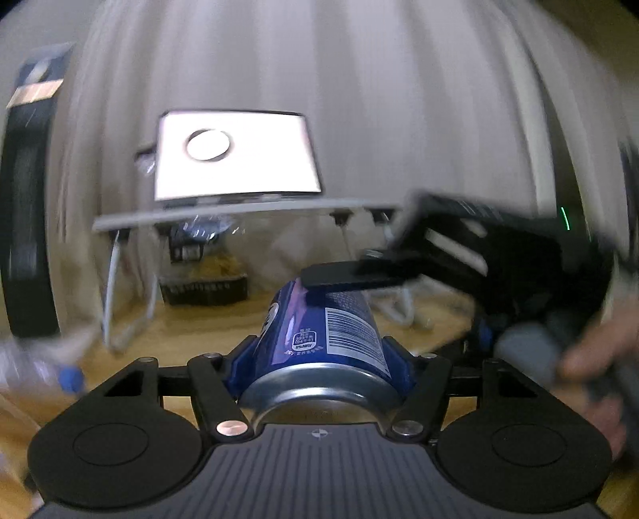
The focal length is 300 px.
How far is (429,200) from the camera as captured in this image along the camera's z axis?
0.116 metres

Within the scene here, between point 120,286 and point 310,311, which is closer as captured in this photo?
point 310,311

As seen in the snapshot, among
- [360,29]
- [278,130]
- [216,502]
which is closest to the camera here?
[216,502]

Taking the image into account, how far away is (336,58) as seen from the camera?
0.694m

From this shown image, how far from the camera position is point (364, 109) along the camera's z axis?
72.9cm

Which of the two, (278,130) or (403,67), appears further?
(403,67)

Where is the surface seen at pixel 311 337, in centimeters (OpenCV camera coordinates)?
(-0.3, 2.5, 10.6)

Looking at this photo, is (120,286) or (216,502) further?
(120,286)

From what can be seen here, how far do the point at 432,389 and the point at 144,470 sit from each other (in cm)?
7.6

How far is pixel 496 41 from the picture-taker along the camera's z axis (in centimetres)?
78.7

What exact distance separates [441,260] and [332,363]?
0.262 feet

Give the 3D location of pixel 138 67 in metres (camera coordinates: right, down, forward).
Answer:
(-0.508, -0.570, 0.580)

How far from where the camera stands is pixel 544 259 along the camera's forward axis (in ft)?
0.367

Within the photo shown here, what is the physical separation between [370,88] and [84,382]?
90.0 cm

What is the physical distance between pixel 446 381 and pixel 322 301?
2.66 inches

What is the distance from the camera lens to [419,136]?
766mm

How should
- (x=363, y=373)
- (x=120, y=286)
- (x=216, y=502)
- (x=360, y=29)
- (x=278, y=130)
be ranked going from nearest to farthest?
(x=216, y=502)
(x=363, y=373)
(x=278, y=130)
(x=120, y=286)
(x=360, y=29)

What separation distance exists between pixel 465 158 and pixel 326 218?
483mm

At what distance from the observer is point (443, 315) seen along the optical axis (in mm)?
528

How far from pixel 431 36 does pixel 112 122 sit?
1.024 metres

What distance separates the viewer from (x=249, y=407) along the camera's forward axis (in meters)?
0.090

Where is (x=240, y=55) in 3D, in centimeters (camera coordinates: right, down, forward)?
(-21.5, -58.8, 64.5)

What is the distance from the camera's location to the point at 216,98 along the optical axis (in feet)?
2.153
